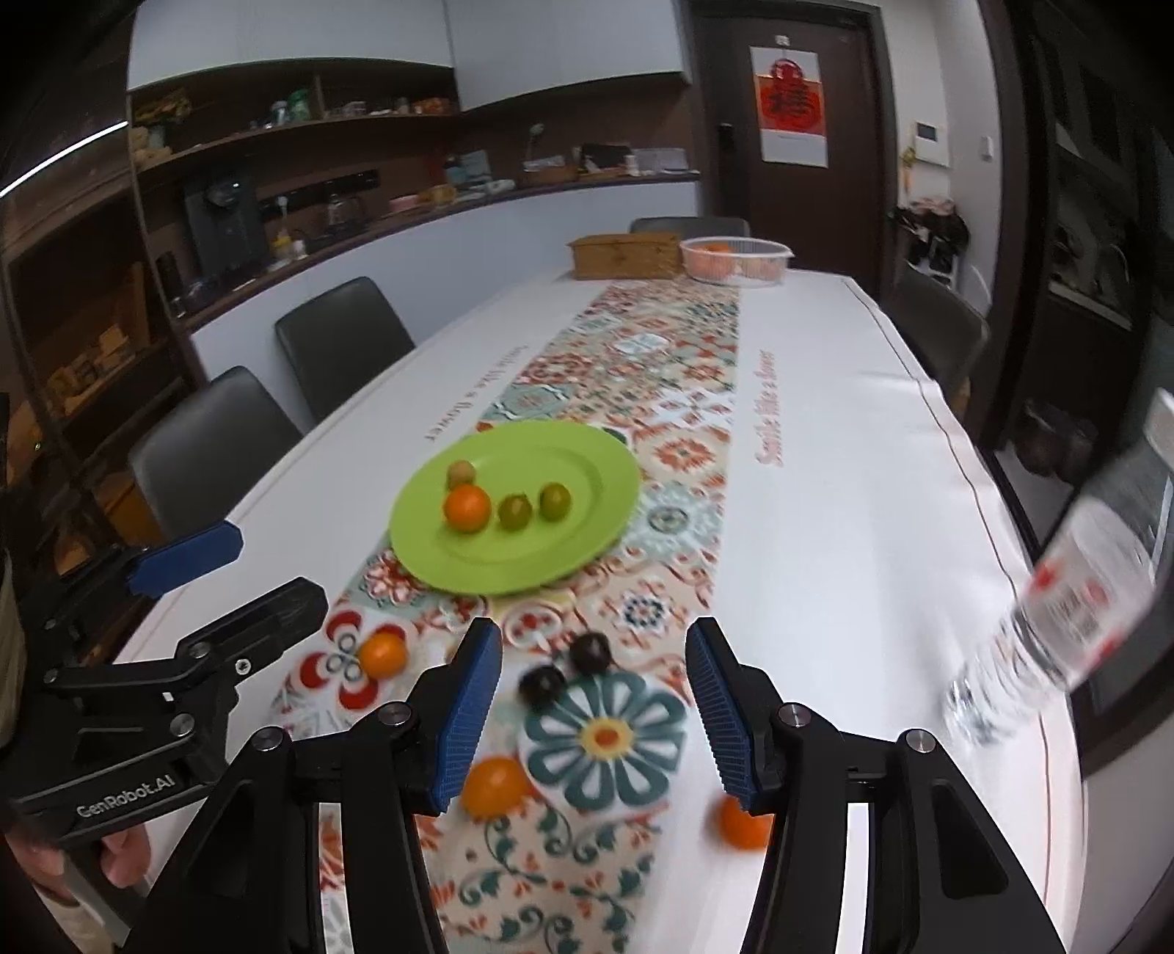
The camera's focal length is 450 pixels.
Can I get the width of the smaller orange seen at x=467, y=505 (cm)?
4 cm or so.

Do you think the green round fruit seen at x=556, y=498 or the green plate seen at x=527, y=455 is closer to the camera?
The closer one is the green round fruit.

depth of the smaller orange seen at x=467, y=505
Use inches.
That's 14 in.

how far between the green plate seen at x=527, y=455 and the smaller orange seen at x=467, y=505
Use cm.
Looks like 11 cm.

